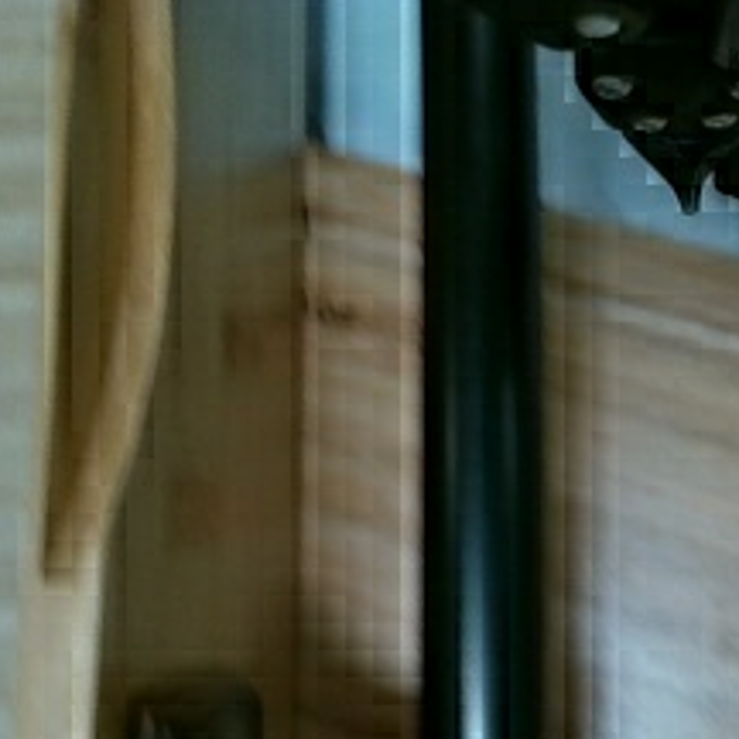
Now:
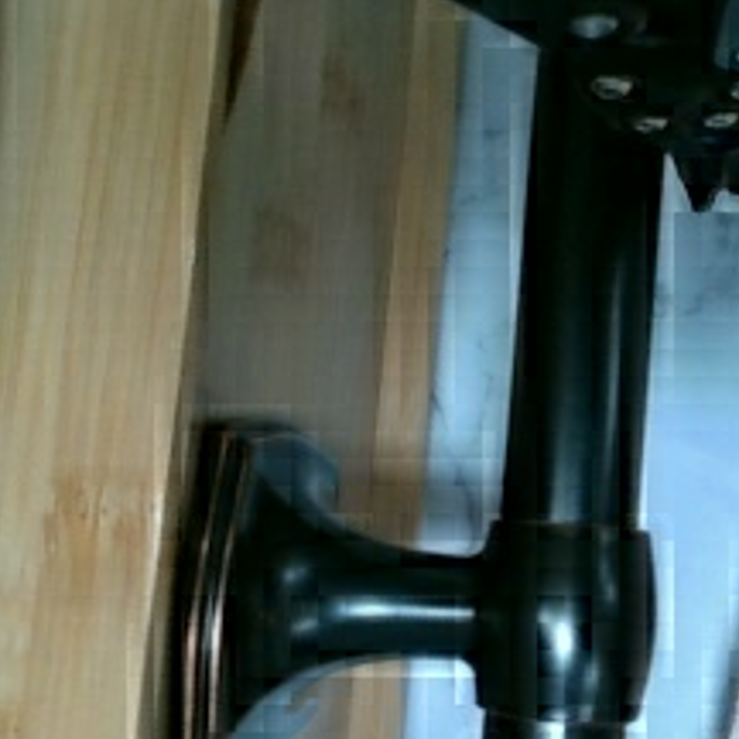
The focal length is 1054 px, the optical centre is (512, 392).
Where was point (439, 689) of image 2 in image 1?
out of view
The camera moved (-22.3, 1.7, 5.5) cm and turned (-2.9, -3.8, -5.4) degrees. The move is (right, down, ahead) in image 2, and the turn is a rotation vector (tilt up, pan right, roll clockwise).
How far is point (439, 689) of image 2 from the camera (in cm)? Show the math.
In image 1: out of view, so can't triangulate
Depth by eye ≈ 21.5 cm
